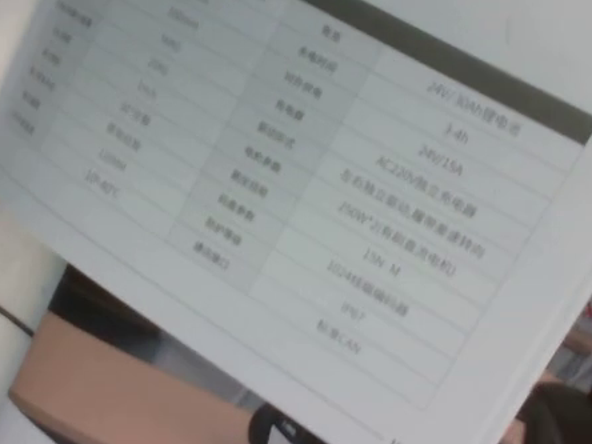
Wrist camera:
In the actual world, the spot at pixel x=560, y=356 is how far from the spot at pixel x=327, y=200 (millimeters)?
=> 77
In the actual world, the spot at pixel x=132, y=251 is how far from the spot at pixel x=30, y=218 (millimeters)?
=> 45
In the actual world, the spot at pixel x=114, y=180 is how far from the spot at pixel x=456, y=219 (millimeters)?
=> 106
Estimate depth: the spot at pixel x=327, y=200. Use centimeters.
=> 24.0
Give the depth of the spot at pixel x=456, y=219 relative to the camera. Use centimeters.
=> 22.9
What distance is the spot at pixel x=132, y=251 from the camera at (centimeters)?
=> 24.8
